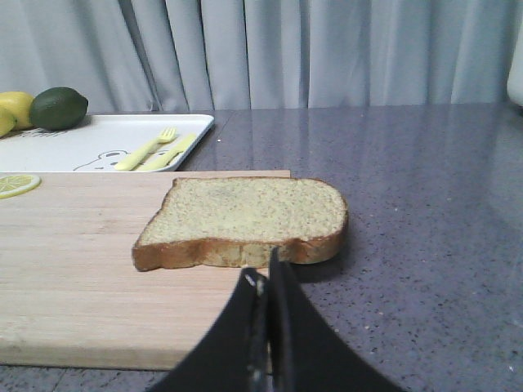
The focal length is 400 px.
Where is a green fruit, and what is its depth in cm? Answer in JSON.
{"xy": [59, 108], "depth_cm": 62.8}
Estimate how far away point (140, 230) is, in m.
0.314
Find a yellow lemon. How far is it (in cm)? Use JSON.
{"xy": [17, 102], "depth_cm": 64.0}
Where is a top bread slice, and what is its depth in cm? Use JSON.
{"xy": [221, 222], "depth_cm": 28.3}
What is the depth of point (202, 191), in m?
0.333
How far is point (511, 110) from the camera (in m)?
0.661
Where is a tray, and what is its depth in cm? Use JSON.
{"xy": [91, 147], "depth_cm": 56.4}
